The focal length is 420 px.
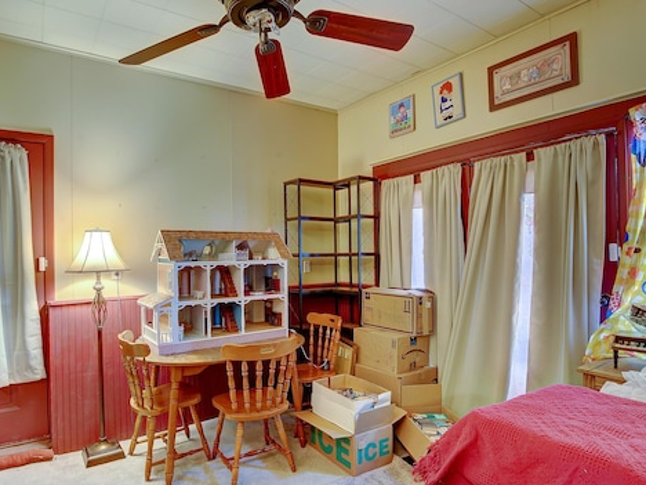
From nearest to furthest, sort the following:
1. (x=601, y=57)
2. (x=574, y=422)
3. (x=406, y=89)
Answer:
(x=574, y=422)
(x=601, y=57)
(x=406, y=89)

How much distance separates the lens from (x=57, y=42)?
8.81ft

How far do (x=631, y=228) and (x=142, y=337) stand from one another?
2.97 metres

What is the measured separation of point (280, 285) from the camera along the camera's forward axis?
10.1ft

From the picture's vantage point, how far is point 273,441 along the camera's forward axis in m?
2.70

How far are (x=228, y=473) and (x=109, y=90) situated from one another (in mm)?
2720

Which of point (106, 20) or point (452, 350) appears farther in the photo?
point (452, 350)

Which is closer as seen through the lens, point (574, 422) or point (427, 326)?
point (574, 422)

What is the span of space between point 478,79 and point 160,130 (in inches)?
92.2

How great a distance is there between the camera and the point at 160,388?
265 cm

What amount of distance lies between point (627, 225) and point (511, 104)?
3.46 ft

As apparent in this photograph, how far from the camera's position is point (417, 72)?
3.34 m

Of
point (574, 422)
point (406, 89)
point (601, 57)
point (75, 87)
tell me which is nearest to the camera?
point (574, 422)

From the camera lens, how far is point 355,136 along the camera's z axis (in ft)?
13.3

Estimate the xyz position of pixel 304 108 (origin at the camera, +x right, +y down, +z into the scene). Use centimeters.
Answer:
(-18, -125, 398)

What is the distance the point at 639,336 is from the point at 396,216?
6.24 ft

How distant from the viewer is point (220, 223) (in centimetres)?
344

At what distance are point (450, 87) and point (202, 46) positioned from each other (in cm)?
178

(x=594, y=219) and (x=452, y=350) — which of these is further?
(x=452, y=350)

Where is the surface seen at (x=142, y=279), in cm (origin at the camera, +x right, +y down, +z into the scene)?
(-136, 28, 307)

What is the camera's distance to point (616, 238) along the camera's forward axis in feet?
7.77

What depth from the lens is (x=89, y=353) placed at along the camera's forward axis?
277cm

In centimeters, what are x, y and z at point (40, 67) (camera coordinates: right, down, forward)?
(-187, -116, 272)
